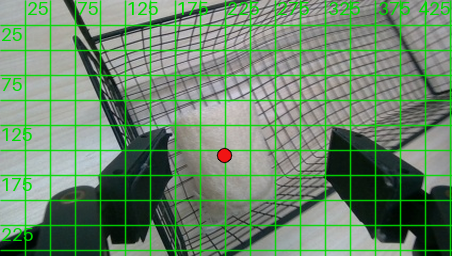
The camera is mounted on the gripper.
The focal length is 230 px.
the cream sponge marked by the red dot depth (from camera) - 0.150 m.
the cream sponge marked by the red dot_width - 0.056 m.
